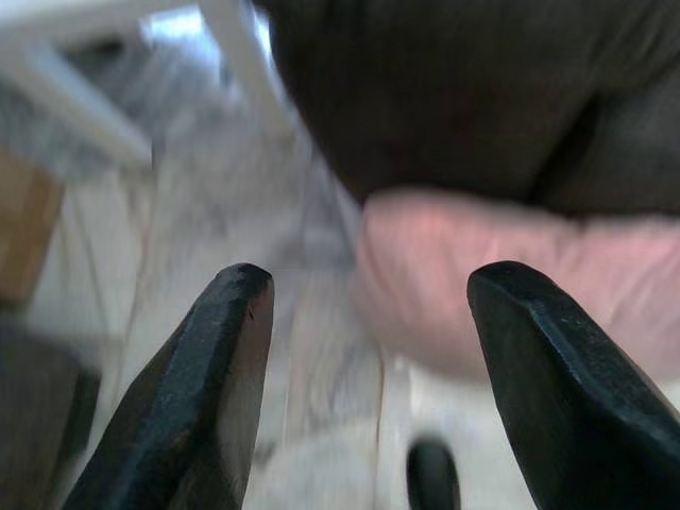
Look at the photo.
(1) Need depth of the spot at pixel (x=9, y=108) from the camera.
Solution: From the look of it, the spot at pixel (x=9, y=108) is 94.5 centimetres from the camera.
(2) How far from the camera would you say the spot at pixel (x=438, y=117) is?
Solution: The picture puts the spot at pixel (x=438, y=117) at a depth of 27.0 centimetres.
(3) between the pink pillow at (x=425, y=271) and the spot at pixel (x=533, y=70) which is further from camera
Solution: Checking the pink pillow at (x=425, y=271) against the spot at pixel (x=533, y=70), the farther from the camera turns out to be the pink pillow at (x=425, y=271).
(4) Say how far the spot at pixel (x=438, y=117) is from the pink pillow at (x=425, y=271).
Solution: The spot at pixel (x=438, y=117) and the pink pillow at (x=425, y=271) are 14.6 centimetres apart.
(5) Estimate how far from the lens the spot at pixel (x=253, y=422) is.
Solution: In camera coordinates, the spot at pixel (x=253, y=422) has a depth of 8.2 centimetres.
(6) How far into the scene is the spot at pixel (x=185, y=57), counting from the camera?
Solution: The spot at pixel (x=185, y=57) has a depth from the camera of 91.9 centimetres.
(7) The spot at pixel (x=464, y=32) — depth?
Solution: The depth of the spot at pixel (x=464, y=32) is 18.5 centimetres.
